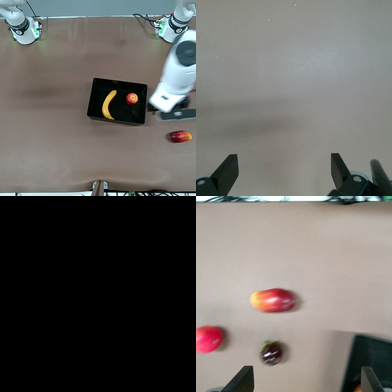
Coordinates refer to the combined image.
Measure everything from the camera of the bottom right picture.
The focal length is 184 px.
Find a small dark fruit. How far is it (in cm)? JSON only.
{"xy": [271, 352], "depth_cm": 47.3}
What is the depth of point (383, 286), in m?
0.476
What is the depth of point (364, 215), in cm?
48.3
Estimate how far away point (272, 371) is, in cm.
52.3
